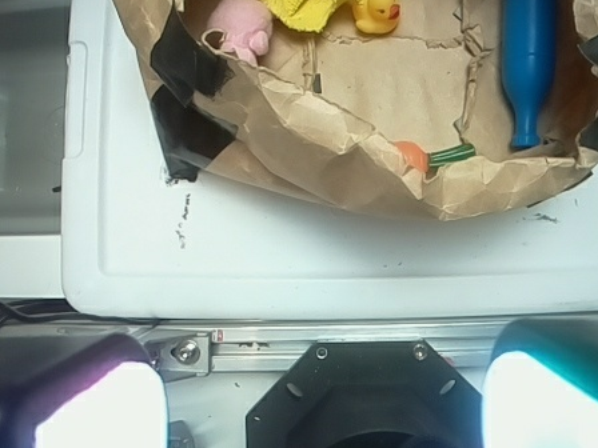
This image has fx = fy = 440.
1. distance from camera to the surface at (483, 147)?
It's roughly 283mm from the lens.
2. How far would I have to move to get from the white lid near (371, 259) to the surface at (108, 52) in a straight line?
It comes to 231mm.
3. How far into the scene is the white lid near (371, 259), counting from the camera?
Close to 284mm.
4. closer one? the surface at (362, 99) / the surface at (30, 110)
The surface at (362, 99) is in front.
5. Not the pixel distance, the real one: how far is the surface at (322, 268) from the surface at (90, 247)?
Roughly 157mm in a straight line.
